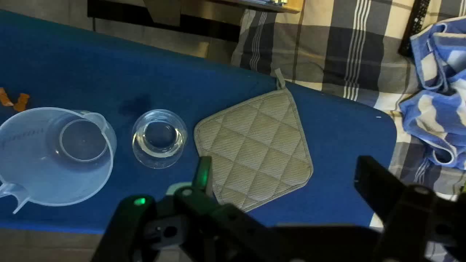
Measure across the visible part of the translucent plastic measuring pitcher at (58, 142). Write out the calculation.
Real span ~ 13.3 cm
Edge pixels: (58, 108), (58, 206)
Span in the image = 206 - 108 = 98 px
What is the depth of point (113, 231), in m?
0.091
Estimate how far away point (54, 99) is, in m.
0.430
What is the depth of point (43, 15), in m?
1.161
